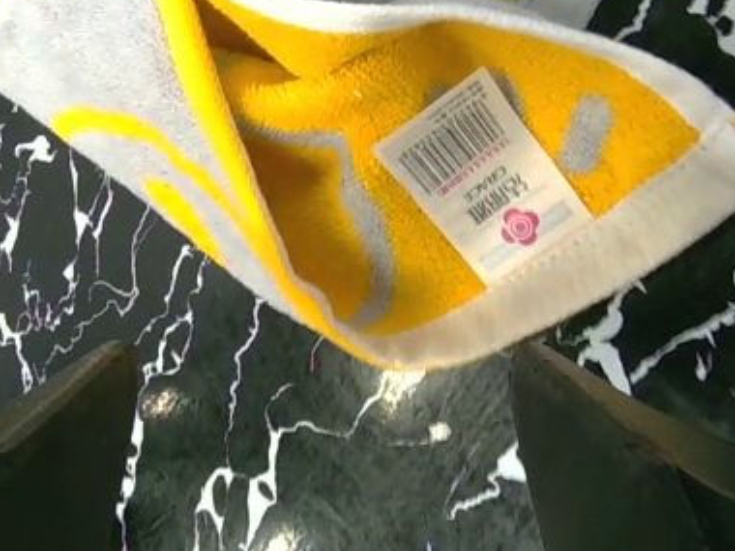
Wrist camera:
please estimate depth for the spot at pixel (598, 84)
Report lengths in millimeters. Approximately 154 millimeters.
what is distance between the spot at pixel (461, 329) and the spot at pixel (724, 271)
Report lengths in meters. 0.059 meters
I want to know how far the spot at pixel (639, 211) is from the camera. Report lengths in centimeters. Roughly 16.6 centimeters.
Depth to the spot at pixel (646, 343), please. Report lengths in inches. Looks like 7.0 inches.
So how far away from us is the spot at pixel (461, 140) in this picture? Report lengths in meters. I'd estimate 0.171 meters.
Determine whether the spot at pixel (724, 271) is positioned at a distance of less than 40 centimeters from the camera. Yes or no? Yes
